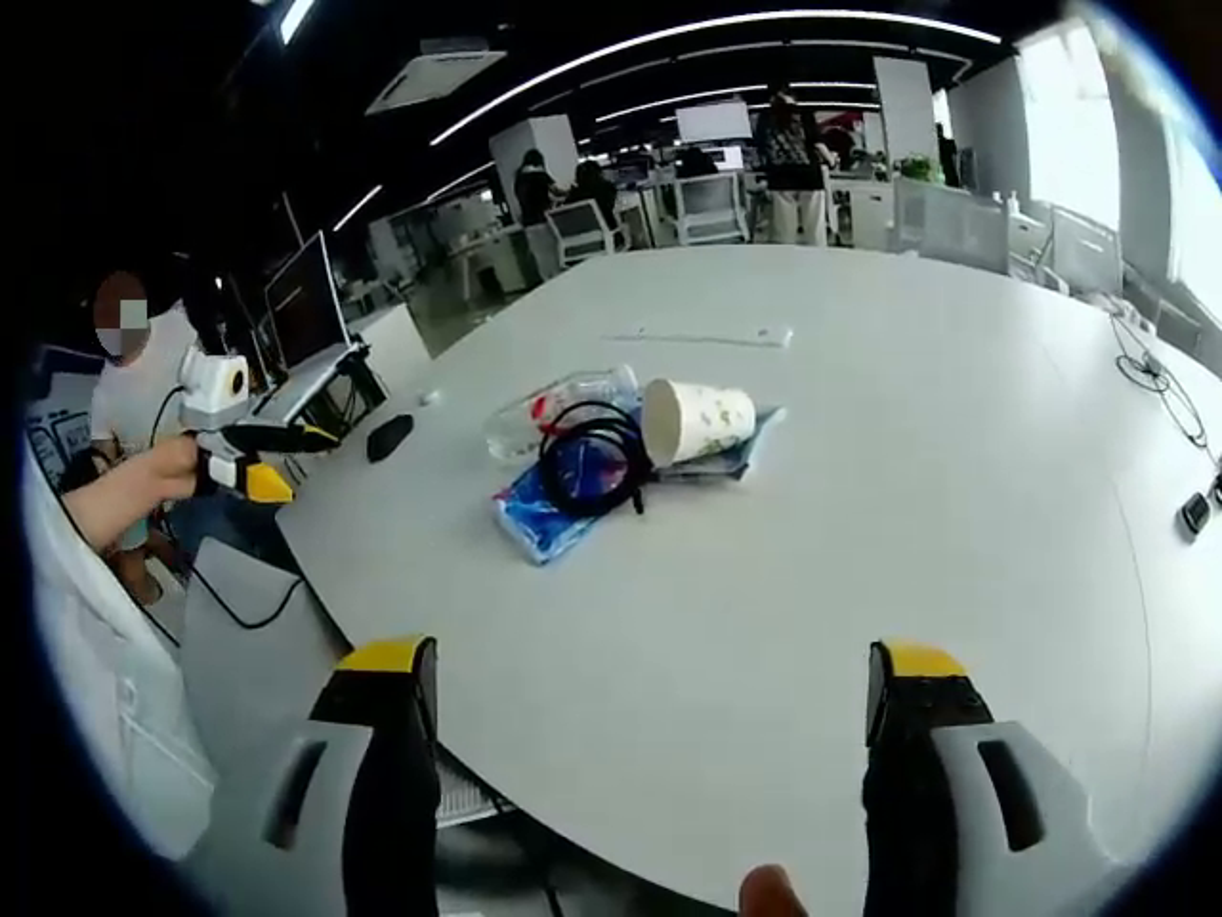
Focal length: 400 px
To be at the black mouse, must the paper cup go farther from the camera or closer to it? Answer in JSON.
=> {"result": "farther"}
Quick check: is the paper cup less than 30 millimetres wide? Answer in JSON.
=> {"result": false}
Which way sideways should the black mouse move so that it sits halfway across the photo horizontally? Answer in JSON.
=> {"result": "right"}
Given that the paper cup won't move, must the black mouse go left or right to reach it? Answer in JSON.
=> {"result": "right"}
